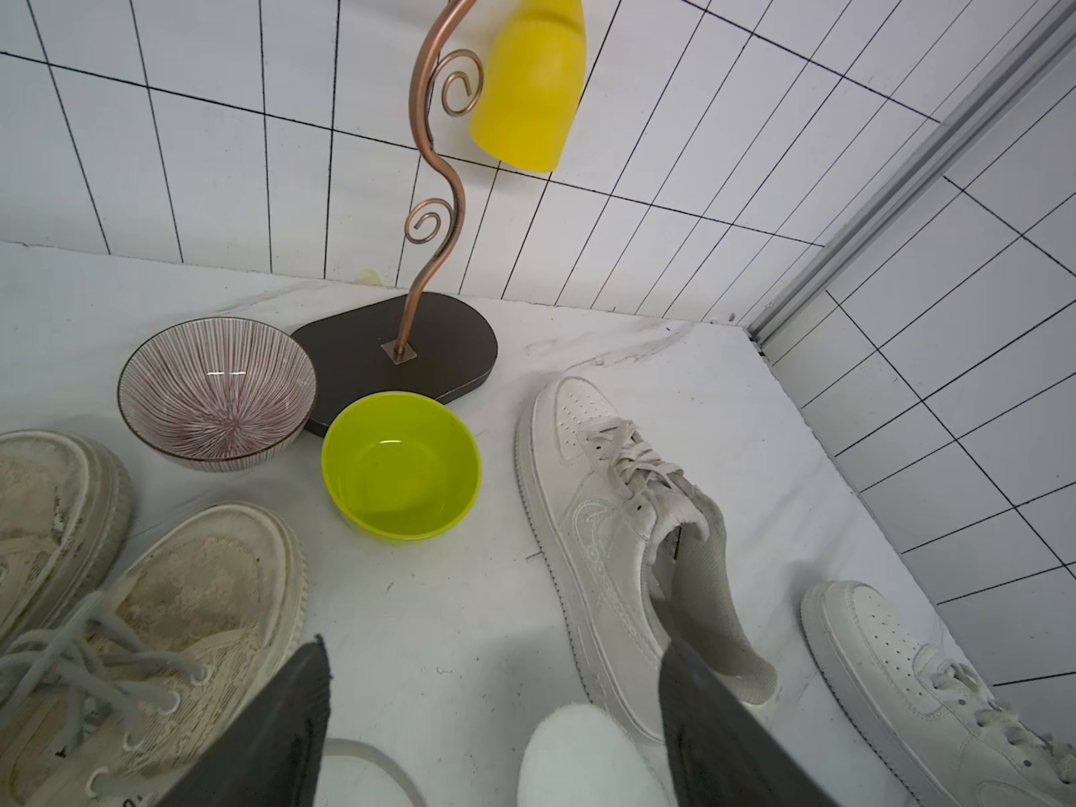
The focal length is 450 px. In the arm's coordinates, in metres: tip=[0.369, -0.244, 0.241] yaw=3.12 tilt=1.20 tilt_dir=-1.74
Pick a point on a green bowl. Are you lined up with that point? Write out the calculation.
Green bowl: pixel (401, 455)
Where the gripper would land if it went straight down: (345, 758)
Gap right in the picture ~ 0.009 m
Gap up in the picture ~ 0.184 m
Picture right, in the arm's axes = (cos(yaw), sin(yaw)) = (cos(3.12), sin(3.12)) = (-1.000, 0.022)
Picture up, in the arm's axes = (-sin(yaw), cos(yaw)) = (-0.022, -1.000)
Move = gap right * picture right + gap up * picture up = 0.009 * (-1.000, 0.022) + 0.184 * (-0.022, -1.000) = (-0.013, -0.184) m
New position = tip + move = (0.369, -0.244) + (-0.013, -0.184) = (0.356, -0.428) m
Length of the move = sqrt((-0.013)**2 + (-0.184)**2) = 0.184 m
Lined up (within 0.02 m)? 0.184 >= 0.02, so no
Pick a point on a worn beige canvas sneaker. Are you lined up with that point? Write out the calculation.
Worn beige canvas sneaker: pixel (87, 718)
Where the gripper would land if it went straight down: (345, 758)
Gap right in the picture ~ -0.110 m
Gap up in the picture ~ 0.005 m
Picture right, in the arm's axes = (cos(yaw), sin(yaw)) = (cos(3.12), sin(3.12)) = (-1.000, 0.022)
Picture up, in the arm's axes = (-sin(yaw), cos(yaw)) = (-0.022, -1.000)
Move = gap right * picture right + gap up * picture up = -0.110 * (-1.000, 0.022) + 0.005 * (-0.022, -1.000) = (0.110, -0.007) m
New position = tip + move = (0.369, -0.244) + (0.110, -0.007) = (0.479, -0.251) m
Length of the move = sqrt(0.110**2 + (-0.007)**2) = 0.110 m
Lined up (within 0.02 m)? 0.110 >= 0.02, so no
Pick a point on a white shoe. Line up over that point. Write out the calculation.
White shoe: pixel (630, 533)
Where the gripper would land if it went straight down: (345, 758)
Gap right in the picture ~ 0.145 m
Gap up in the picture ~ 0.103 m
Picture right, in the arm's axes = (cos(yaw), sin(yaw)) = (cos(3.12), sin(3.12)) = (-1.000, 0.022)
Picture up, in the arm's axes = (-sin(yaw), cos(yaw)) = (-0.022, -1.000)
Move = gap right * picture right + gap up * picture up = 0.145 * (-1.000, 0.022) + 0.103 * (-0.022, -1.000) = (-0.147, -0.100) m
New position = tip + move = (0.369, -0.244) + (-0.147, -0.100) = (0.222, -0.344) m
Length of the move = sqrt((-0.147)**2 + (-0.100)**2) = 0.178 m
Lined up already (within 0.02 m)? 0.178 >= 0.02, so no
